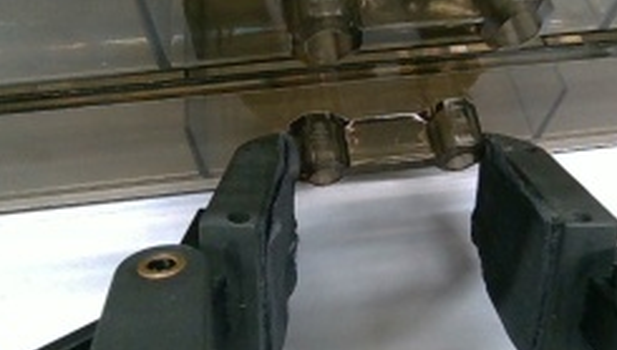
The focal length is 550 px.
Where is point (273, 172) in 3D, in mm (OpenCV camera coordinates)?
(-5, 0, 82)

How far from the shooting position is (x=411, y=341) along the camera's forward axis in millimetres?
102

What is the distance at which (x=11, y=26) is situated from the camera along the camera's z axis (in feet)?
0.249

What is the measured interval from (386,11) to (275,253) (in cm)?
3.6

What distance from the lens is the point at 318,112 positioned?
0.089 metres

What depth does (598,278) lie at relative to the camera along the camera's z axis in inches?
2.69

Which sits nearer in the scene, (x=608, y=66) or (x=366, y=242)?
(x=608, y=66)

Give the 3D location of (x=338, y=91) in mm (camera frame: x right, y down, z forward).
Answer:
(5, -13, 85)

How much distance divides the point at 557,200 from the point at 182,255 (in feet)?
0.164

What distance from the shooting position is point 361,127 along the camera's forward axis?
9.1cm

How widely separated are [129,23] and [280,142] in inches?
1.12

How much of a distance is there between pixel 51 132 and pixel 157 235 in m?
0.026

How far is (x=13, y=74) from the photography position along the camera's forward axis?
84 mm

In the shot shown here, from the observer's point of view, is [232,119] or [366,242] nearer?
[232,119]

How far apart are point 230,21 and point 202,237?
31mm

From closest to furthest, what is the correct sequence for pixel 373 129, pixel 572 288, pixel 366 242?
1. pixel 572 288
2. pixel 373 129
3. pixel 366 242

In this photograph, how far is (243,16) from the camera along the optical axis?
0.078 m

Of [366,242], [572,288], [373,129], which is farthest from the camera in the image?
[366,242]

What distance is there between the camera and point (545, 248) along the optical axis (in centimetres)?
6.9

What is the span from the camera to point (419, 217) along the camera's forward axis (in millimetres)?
114

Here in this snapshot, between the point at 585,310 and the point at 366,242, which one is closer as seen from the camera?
the point at 585,310

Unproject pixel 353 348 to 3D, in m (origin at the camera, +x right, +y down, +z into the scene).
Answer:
(0.009, 0.032, 0.101)
